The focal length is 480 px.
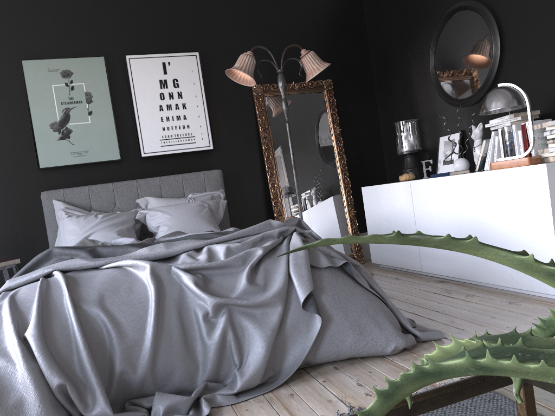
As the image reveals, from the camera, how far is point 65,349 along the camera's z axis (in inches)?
85.8

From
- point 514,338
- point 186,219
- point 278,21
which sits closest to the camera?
point 514,338

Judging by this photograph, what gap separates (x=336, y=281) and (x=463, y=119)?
2669 millimetres

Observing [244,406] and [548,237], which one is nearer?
[244,406]

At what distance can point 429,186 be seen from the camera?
4.10 metres

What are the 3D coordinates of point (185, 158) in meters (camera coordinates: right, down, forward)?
(-1.00, -0.63, 5.18)

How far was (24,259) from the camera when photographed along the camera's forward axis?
185 inches

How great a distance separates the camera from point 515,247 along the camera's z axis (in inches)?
130

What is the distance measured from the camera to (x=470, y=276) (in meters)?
3.78

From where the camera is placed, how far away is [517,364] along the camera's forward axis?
189 mm

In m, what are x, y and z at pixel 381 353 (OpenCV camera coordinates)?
(0.55, 0.72, 2.53)

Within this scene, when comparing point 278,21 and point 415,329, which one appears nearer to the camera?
point 415,329

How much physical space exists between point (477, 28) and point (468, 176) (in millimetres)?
1449

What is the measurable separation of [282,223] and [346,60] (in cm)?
341

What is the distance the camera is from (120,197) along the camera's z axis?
4.81 meters

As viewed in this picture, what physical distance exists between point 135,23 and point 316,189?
2.63 m

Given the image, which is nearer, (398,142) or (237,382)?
(237,382)

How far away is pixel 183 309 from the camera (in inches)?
96.2

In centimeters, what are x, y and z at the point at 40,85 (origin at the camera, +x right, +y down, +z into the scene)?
(-232, -129, 470)

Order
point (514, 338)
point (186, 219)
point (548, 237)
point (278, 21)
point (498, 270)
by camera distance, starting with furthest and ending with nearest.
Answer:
1. point (278, 21)
2. point (186, 219)
3. point (498, 270)
4. point (548, 237)
5. point (514, 338)

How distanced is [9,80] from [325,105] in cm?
331

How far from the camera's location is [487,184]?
3.46m

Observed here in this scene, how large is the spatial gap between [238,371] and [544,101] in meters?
3.07
